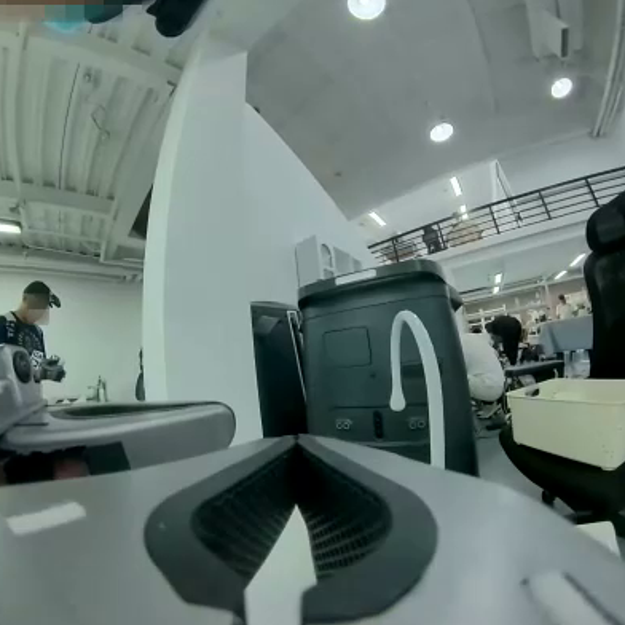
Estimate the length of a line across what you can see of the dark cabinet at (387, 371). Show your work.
True size ~ 52.7 cm
Endpoints: (302, 379), (466, 365)
Size in the image = sqrt((466 - 302)**2 + (379 - 365)**2) = 165 px
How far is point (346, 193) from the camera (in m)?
5.644
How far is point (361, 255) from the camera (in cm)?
315.6
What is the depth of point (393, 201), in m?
5.621
